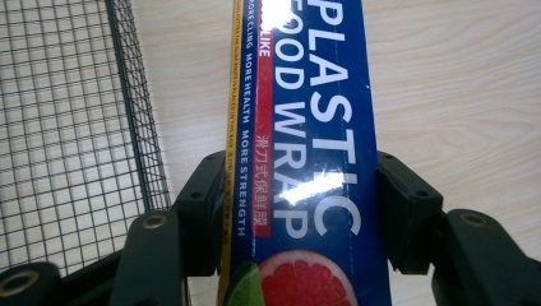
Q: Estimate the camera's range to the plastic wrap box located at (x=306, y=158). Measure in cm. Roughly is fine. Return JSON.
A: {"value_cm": 8}
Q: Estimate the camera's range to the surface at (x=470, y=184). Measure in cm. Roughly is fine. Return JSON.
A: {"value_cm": 29}
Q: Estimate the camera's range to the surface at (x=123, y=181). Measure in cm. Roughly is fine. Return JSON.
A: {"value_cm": 24}
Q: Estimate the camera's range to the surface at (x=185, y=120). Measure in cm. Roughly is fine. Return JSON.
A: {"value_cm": 26}
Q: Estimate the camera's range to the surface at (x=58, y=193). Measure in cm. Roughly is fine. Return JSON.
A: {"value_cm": 24}
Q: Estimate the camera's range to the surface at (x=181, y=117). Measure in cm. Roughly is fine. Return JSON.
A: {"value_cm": 26}
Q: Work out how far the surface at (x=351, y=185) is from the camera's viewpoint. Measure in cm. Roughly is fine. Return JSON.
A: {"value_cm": 9}
